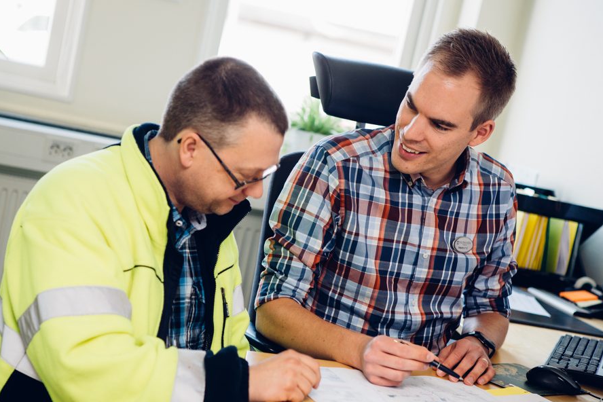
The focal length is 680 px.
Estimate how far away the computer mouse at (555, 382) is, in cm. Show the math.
Edges: (526, 374), (584, 392)
Actual size ≈ 12.4 cm
Apparent size = sqrt((584 - 526)^2 + (392 - 374)^2) = 61 px
Depth = focal length * actual size / apparent size = 680 * 12.4 / 61 = 138.2 cm
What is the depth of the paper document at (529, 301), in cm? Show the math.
Edges: (509, 305), (549, 313)
Actual size ≈ 12.5 cm
Apparent size = sqrt((549 - 509)^2 + (313 - 305)^2) = 41 px
Depth = focal length * actual size / apparent size = 680 * 12.5 / 41 = 207.3 cm
